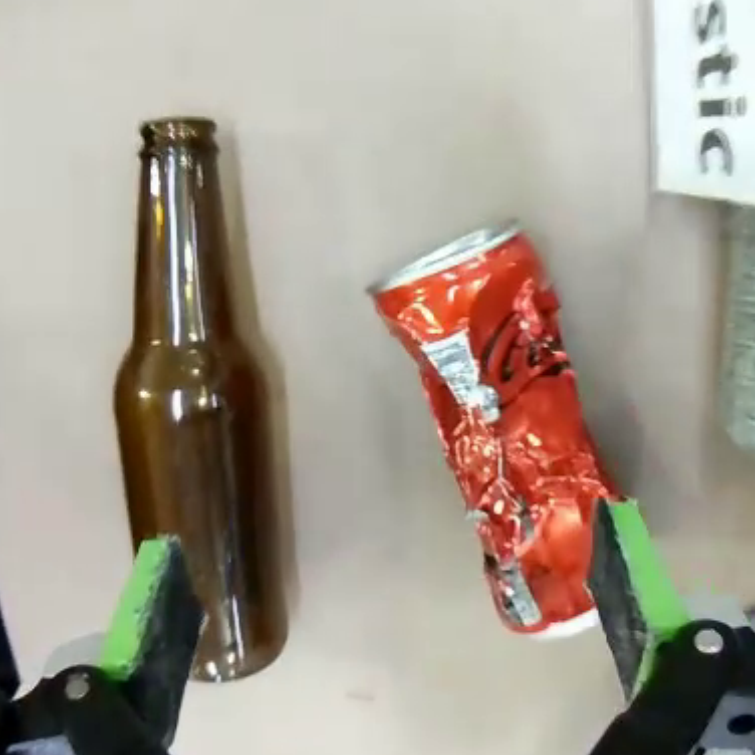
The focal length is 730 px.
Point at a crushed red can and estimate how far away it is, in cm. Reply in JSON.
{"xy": [470, 308], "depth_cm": 19.4}
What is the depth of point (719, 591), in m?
0.238
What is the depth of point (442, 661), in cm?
27.0
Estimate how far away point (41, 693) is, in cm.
9.6
